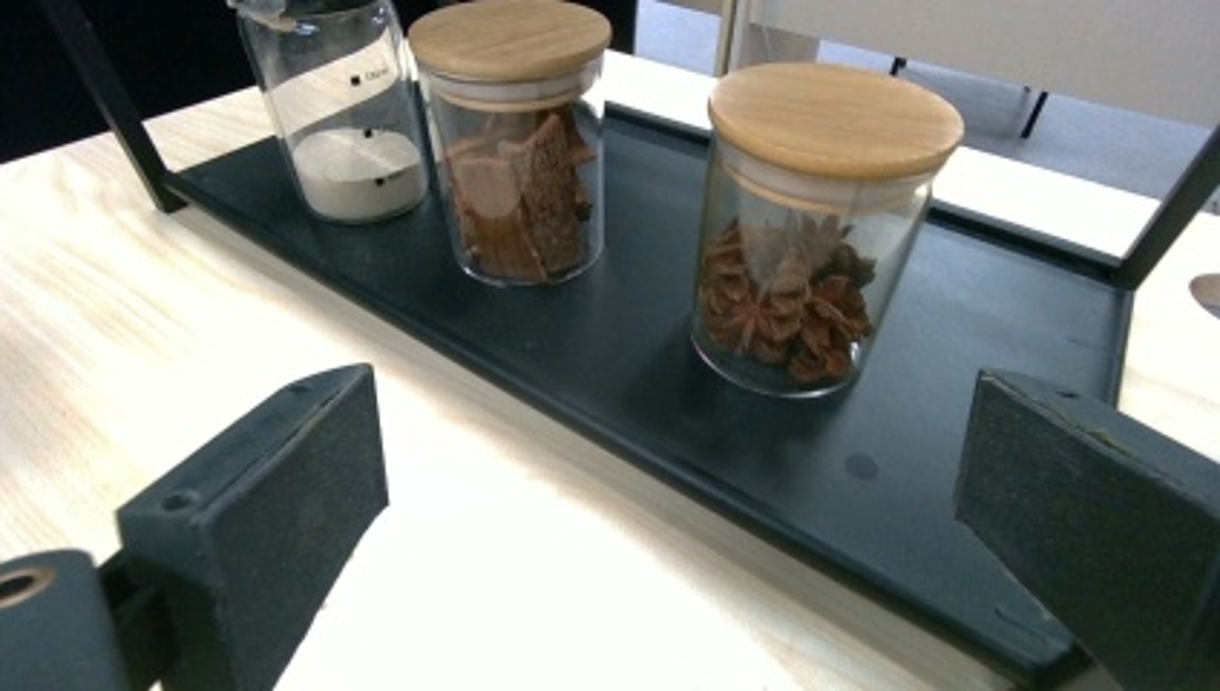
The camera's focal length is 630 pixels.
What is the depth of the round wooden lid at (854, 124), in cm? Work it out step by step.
Physical size ≈ 6.4 cm
Opposite edges: (709, 104), (959, 139)
Size in pixels = √((959 - 709)² + (139 - 104)²) = 252 px
Distance = focal length × physical size / size in pixels = 630 × 6.4 / 252 = 16.0 cm
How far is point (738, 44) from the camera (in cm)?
159.5
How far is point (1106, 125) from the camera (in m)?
1.947
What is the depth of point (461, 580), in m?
0.170
